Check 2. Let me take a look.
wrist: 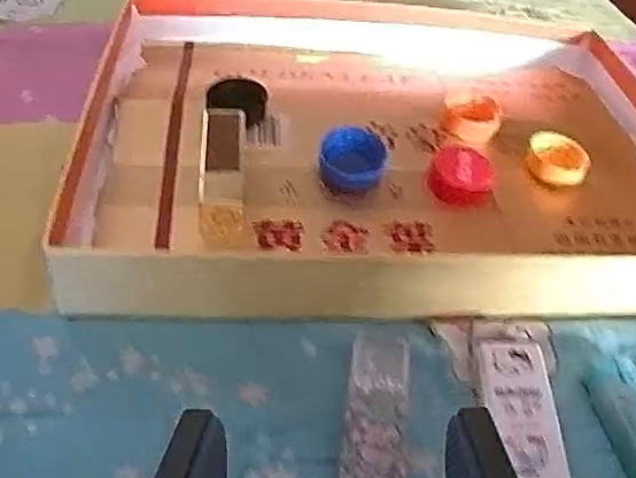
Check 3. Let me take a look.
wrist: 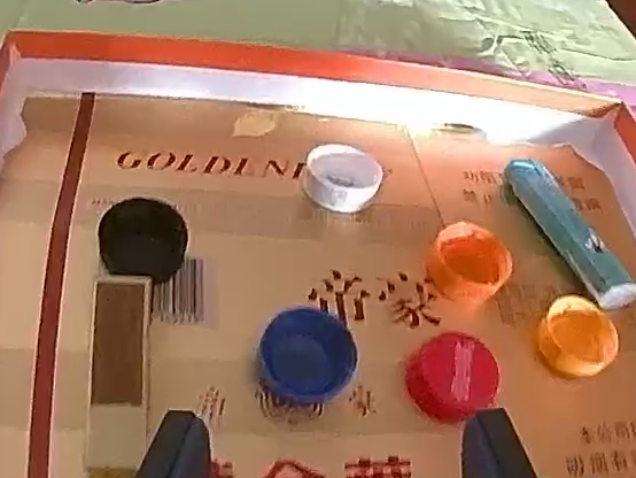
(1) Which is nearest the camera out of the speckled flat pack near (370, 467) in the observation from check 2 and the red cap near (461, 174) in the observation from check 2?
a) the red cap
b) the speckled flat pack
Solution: b
